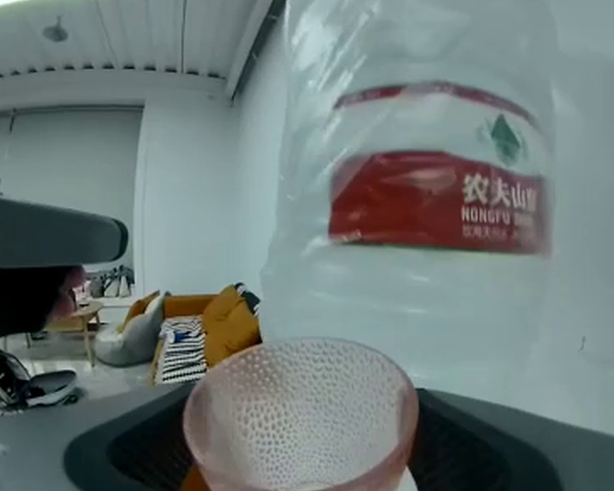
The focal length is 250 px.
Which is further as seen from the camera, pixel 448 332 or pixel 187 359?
pixel 187 359

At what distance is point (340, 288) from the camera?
162 mm

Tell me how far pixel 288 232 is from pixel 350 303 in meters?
0.085

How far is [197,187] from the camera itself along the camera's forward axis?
2.466 m

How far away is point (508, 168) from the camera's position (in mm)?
128

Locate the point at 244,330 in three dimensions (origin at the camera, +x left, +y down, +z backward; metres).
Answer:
(0.314, 0.427, -1.215)

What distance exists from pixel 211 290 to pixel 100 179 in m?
1.732

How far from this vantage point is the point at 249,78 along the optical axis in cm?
221.3

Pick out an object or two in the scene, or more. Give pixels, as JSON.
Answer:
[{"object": "big water bottle", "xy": [426, 160]}, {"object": "pink cup", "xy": [300, 449]}]

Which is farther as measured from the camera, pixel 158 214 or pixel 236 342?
pixel 158 214

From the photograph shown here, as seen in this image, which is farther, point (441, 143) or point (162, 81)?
point (162, 81)

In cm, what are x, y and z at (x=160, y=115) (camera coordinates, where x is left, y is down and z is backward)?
(151.8, -138.6, -230.8)

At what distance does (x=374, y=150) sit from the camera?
14.2cm

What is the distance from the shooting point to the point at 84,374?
1.394 meters

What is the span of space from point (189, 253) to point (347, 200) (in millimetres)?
2588

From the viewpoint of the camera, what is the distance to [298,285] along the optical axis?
194 mm

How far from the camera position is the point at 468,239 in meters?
0.127

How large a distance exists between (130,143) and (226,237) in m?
1.521
